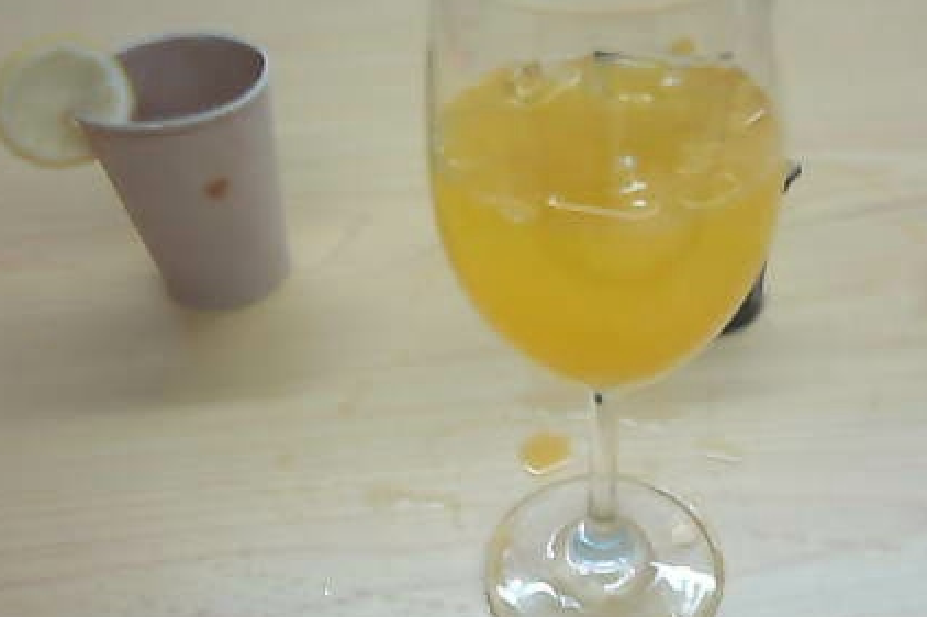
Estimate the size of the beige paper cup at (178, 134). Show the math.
True size ≈ 11.1 cm
Edges: (168, 35), (198, 308)
Apparent size = √((198 - 168)² + (308 - 35)²) = 275 px
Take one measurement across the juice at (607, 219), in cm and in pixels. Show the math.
True size ≈ 7.1 cm
Edges: (445, 244), (780, 194)
Apparent size = √((780 - 445)² + (244 - 194)²) = 339 px
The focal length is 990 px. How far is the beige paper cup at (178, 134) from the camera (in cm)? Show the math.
Distance = focal length × true size / apparent size = 990 × 11.1 / 275 = 40.0 cm
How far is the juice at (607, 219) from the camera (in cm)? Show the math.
Distance = focal length × true size / apparent size = 990 × 7.1 / 339 = 20.7 cm
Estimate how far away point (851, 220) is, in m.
0.454
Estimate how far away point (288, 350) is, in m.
0.404
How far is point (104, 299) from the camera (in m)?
0.433
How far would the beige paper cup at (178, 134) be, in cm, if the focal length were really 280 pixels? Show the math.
Distance = focal length × true size / apparent size = 280 × 11.1 / 275 = 11.3 cm
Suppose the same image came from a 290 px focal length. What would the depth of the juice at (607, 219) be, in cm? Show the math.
Distance = focal length × true size / apparent size = 290 × 7.1 / 339 = 6.1 cm
